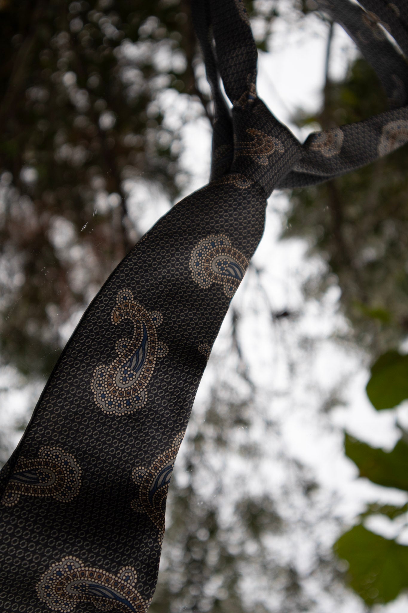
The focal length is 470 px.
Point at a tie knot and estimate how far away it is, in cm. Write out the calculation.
Position in the image: (261, 144)
Edge pixels: (243, 97), (276, 182)
Span in pixels = √((276 − 243)² + (182 − 97)²) = 91 px
Real span ≈ 4.0 cm
Distance from the camera = focal length × real span ÷ span in pixels = 470 × 4.0 ÷ 91 = 20.7 cm
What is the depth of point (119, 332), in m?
0.17
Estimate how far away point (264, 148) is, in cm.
20.6
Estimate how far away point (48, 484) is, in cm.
15.5
